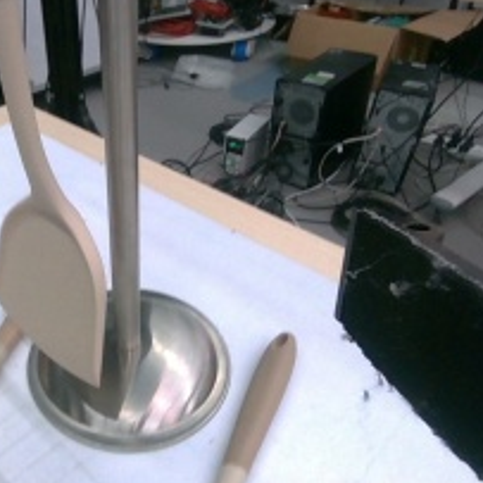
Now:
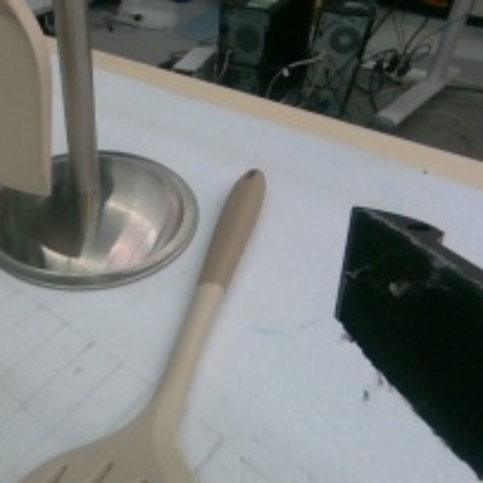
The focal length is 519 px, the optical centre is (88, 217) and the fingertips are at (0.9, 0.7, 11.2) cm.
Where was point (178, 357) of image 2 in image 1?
out of view
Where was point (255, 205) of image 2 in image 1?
[285, 376]
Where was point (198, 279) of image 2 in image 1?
[223, 456]
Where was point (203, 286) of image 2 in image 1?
[227, 468]
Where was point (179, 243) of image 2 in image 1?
[209, 409]
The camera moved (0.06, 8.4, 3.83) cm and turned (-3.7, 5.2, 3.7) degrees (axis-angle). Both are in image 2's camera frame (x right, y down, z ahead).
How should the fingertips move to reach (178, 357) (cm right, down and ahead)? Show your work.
Same point in image 1: out of view, so can't triangulate
Depth ≈ 24.6 cm
Right of the camera = (x - centre x) × depth / focal length = (178 - 88) × 24.6 / 519 = 4.3 cm
Down from the camera = (y - centre y) × depth / focal length = (357 - 217) × 24.6 / 519 = 6.6 cm
Offset = (right, down, depth) - fingertips = (4.3, 6.6, 24.6) - (0.9, 0.7, 11.2) = (3.4, 5.9, 13.4) cm
If I closed now, would that point be between the fingertips? no
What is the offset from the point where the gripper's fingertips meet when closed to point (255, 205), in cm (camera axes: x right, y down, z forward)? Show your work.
Same point in image 1: (285, 376)
Lens distortion: small
With the camera's turn undone = (285, 376) rotated by (3.7, -5.2, -3.7) degrees = (238, 325)
Shift in y = 325 - 205 = 120 px
Pixels from centre = 325 - 217 = 108 px
Depth = (focal length × move down - pixels from centre × move ahead) / shift = (519 × 8.4 - 108 × 3.83) / 120 = (4359.6 - 413.64) / 120 = 3945.96 / 120 = 32.9 cm
Right of the camera = (x - centre x) × depth / focal length = (255 - 88) × 32.9 / 519 = 10.6 cm
Down from the camera = (y - centre y) × depth / focal length = (205 - 217) × 32.9 / 519 = -0.8 cm
Offset = (right, down, depth) - fingertips = (10.6, -0.8, 32.9) - (0.9, 0.7, 11.2) = (9.7, -1.5, 21.7) cm
If I closed now, would that point be between the fingertips? no
